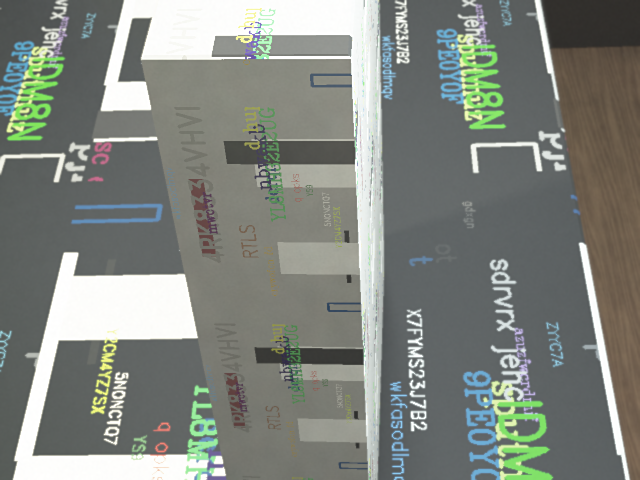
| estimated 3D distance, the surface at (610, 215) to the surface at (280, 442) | 136.8 cm |
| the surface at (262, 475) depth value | 41.9 cm |
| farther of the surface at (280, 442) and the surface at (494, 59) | the surface at (494, 59) |
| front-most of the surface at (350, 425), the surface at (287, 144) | the surface at (287, 144) |
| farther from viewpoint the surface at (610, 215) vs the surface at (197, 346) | the surface at (610, 215) |
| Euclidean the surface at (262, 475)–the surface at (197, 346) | 17.5 cm |
